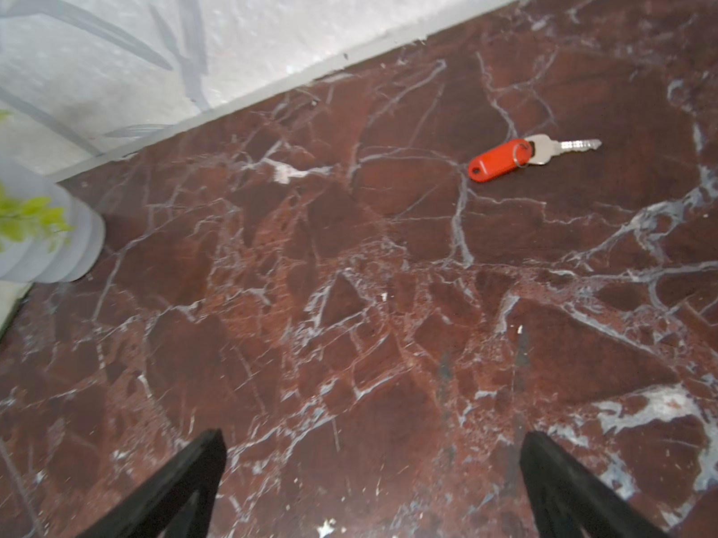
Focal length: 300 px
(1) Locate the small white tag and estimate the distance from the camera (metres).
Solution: Not in the image
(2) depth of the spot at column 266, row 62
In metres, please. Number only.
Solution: 0.366
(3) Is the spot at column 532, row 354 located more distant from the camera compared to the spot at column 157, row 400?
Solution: No
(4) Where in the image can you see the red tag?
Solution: column 501, row 158
